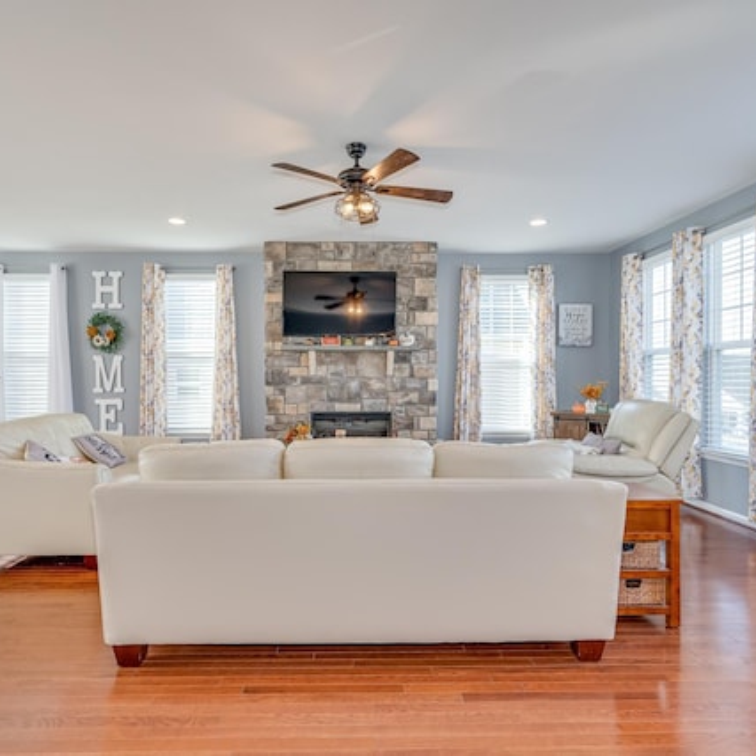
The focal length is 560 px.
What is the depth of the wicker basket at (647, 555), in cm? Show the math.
Endpoints: (622, 555), (666, 555)
Real size ≈ 21.3 cm
Apparent size = 666 − 622 = 44 px
Distance from the camera = focal length × real size / apparent size = 560 × 21.3 / 44 = 271.1 cm
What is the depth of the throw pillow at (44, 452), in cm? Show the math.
Endpoints: (22, 455), (69, 459)
Real size ≈ 31.9 cm
Apparent size = √((69 − 22)² + (459 − 455)²) = 47 px
Distance from the camera = focal length × real size / apparent size = 560 × 31.9 / 47 = 380.1 cm
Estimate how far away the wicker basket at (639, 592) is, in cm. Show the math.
Endpoints: (619, 592), (666, 592)
Real size ≈ 22.7 cm
Apparent size = 666 − 619 = 47 px
Distance from the camera = focal length × real size / apparent size = 560 × 22.7 / 47 = 270.5 cm
